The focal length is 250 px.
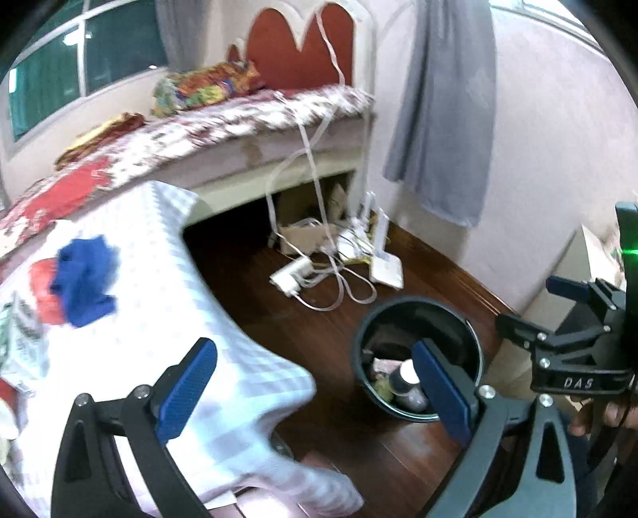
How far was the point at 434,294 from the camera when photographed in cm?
74.6

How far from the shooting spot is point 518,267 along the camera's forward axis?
53.3 cm

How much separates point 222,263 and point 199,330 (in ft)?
2.411

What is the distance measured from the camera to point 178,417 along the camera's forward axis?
0.068 metres

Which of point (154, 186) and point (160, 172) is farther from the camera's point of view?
point (160, 172)

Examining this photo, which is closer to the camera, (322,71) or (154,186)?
(154,186)

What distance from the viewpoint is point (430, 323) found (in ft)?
1.497

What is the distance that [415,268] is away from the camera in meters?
0.830

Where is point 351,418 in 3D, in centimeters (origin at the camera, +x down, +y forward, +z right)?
(34.0, 48.9, 9.3)

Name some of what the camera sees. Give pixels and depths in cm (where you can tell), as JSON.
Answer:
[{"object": "printed packet", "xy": [18, 343]}, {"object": "checked cloth", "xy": [167, 286], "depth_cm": 19.5}]

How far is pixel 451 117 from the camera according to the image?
38.2 centimetres

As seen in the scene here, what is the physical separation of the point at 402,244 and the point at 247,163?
2.060 ft

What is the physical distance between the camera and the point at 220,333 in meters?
0.182

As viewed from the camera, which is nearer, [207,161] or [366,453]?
[366,453]

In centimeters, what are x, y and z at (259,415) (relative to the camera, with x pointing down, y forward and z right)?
(8.9, 13.0, -3.3)

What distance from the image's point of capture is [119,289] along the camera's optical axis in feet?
0.635

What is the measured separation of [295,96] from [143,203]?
57.4cm

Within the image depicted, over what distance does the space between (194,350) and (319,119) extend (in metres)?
0.696
